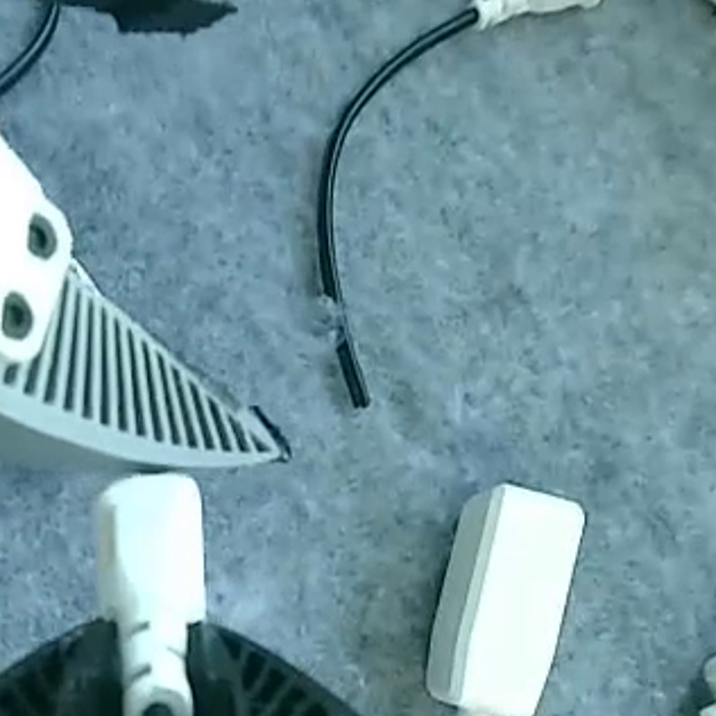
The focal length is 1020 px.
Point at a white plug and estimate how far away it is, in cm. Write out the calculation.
Position in the image: (517, 538)
Edges: (440, 604), (557, 632)
Size in the image = sqrt((557 - 440)**2 + (632 - 604)**2) = 120 px
Actual size ~ 2.6 cm
Depth = focal length * actual size / size in the image = 1020 * 2.6 / 120 = 22.1 cm
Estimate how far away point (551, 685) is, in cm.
24.5
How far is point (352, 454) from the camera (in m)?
0.252
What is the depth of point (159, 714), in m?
0.115
